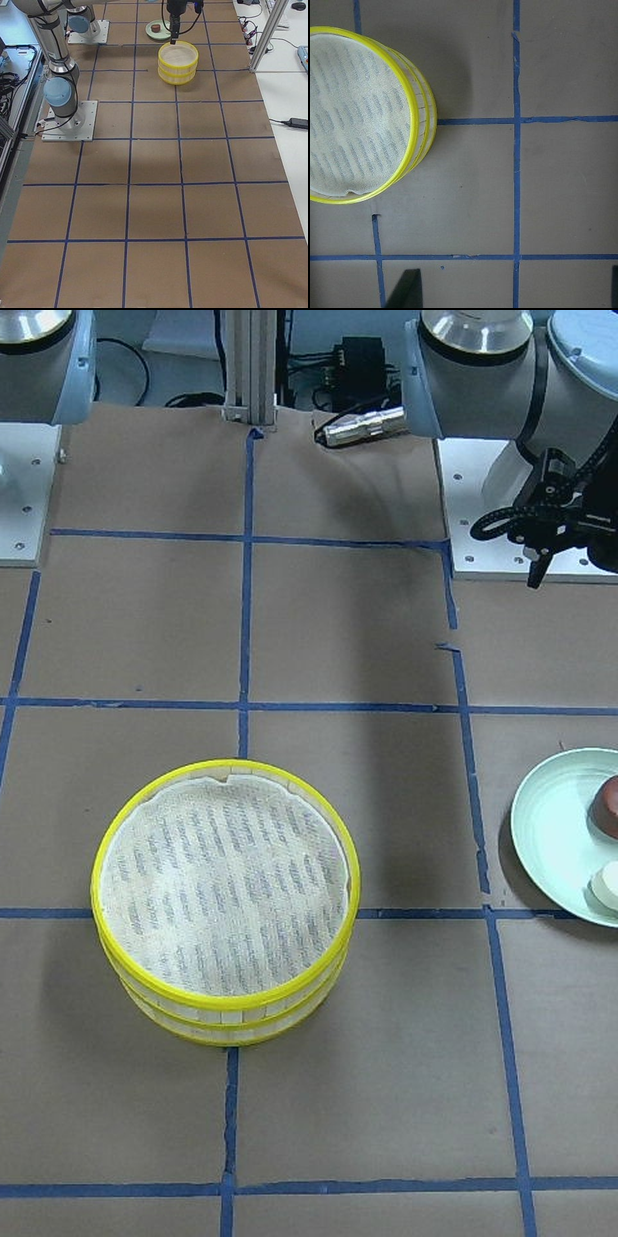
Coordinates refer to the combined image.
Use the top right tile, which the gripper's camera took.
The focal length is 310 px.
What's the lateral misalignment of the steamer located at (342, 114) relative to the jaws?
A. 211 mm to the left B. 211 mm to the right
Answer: A. 211 mm to the left
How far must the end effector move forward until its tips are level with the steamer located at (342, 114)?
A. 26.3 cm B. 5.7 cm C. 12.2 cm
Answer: A. 26.3 cm
